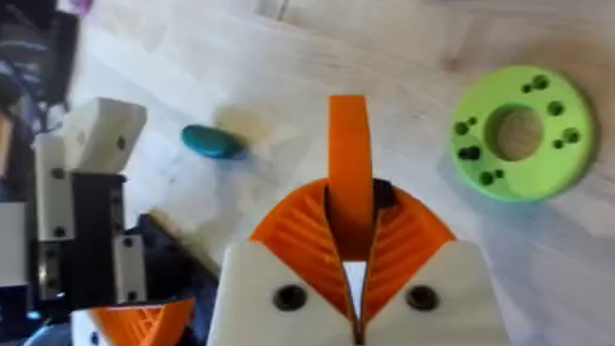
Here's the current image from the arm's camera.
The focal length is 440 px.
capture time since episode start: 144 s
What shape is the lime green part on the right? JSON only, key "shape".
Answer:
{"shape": "ring"}
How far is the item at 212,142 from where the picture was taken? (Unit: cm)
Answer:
about 46.3 centimeters
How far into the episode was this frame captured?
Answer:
144 s in
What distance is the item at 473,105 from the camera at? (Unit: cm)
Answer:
about 31.1 centimeters
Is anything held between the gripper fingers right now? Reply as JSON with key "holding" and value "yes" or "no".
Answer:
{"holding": "yes"}
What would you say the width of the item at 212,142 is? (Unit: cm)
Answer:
about 3.3 centimeters
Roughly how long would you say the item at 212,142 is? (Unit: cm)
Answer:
about 7.2 centimeters
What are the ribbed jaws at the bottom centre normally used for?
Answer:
They're used to grip and hold objects so they can be picked up and moved.
